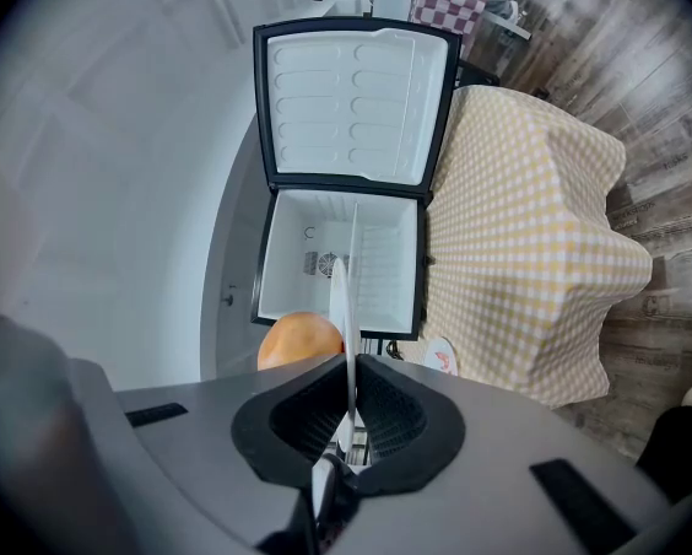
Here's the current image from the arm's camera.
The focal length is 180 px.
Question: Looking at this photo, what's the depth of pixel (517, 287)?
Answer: 18.9 centimetres

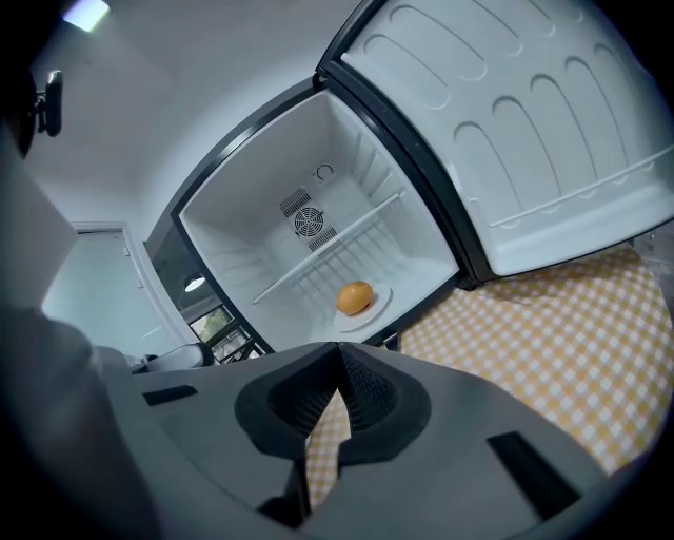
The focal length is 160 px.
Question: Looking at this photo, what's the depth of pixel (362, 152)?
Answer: 27.6 centimetres

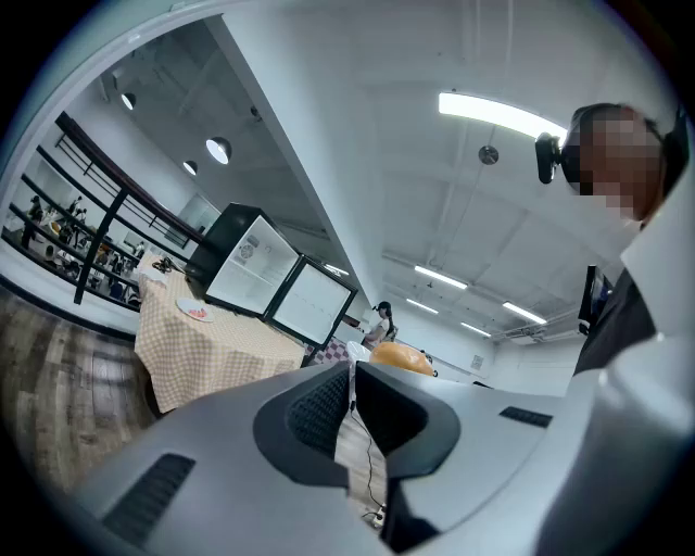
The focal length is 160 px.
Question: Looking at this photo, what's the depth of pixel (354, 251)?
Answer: 359.3 centimetres

